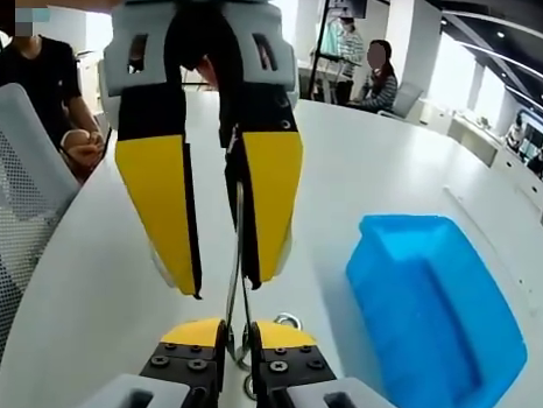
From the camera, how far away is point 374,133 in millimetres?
548

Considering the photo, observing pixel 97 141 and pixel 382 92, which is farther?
pixel 382 92

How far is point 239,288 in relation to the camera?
0.17 metres

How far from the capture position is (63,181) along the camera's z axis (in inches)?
7.89

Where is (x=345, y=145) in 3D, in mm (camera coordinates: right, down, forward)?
(139, -108, 434)

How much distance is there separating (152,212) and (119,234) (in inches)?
6.17

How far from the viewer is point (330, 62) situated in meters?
1.80

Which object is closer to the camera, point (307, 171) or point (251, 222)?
point (251, 222)

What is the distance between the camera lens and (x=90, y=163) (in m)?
0.56

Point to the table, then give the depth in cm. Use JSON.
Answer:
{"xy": [355, 194], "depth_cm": 30.1}

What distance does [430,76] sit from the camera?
3.15 metres

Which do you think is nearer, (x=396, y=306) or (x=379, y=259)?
(x=396, y=306)

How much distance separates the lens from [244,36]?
8.4cm

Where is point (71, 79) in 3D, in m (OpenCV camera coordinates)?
(-0.741, -0.491, 0.618)

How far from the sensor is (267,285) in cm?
17.5

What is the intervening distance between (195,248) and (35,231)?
0.22 meters

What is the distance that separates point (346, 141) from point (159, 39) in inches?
16.86

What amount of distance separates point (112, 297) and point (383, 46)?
233.6 centimetres
